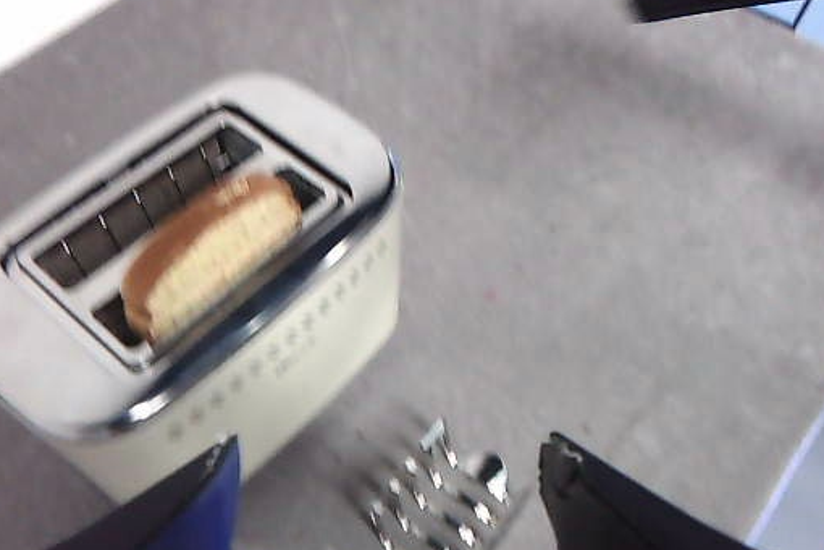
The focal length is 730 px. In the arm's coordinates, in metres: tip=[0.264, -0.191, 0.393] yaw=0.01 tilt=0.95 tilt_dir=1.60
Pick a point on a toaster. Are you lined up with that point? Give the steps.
Toaster: at (238, 363)
Spot straight below the gripper: below the image
Error right in the image ≈ -0.089 m
Error up in the image ≈ 0.143 m
Image right, in the arm's axes = (cos(yaw), sin(yaw)) = (cos(0.01), sin(0.01)) = (1.000, 0.010)
Image up, in the arm's axes = (-sin(yaw), cos(yaw)) = (-0.010, 1.000)
Move = error right × image right + error up × image up = -0.089 × (1.000, 0.010) + 0.143 × (-0.010, 1.000) = (-0.090, 0.142) m
Target = tip + move = (0.264, -0.191) + (-0.090, 0.142) = (0.174, -0.049) m
Distance to move = √((-0.090)² + 0.142²) = 0.168 m
Lined up (within 0.02 m)? 0.168 ≥ 0.02, so no
